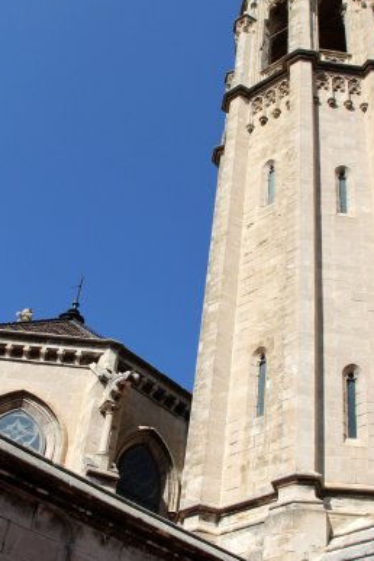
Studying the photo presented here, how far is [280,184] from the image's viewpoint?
19706 mm

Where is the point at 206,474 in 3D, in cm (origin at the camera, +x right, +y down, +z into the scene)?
(39, 385, 1549)

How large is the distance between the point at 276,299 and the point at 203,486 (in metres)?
4.51

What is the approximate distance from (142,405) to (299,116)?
880 cm

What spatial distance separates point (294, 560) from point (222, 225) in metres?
9.27

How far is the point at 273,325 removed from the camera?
17066mm

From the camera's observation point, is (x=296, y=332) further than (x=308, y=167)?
No

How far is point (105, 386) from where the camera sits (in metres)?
19.3

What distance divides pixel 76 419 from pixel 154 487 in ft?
10.2

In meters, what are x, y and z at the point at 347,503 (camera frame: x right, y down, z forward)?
(2.87, 4.00, 14.08)

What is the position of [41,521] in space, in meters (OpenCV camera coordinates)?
(-1.29, 2.14, 6.92)

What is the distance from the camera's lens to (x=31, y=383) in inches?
785

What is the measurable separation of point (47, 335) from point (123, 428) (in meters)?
3.19

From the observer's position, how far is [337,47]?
27107 mm

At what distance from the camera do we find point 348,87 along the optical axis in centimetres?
2163

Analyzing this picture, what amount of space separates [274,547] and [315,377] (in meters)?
3.65

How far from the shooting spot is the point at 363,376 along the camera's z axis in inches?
631

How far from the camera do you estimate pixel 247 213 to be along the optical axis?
20.1m

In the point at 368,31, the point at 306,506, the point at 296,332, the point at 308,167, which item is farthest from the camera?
the point at 368,31

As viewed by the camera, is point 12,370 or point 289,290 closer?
point 289,290

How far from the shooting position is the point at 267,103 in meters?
22.2

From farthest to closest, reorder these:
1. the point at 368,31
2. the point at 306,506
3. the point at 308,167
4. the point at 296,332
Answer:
the point at 368,31 > the point at 308,167 > the point at 296,332 > the point at 306,506

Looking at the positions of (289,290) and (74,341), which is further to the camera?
(74,341)
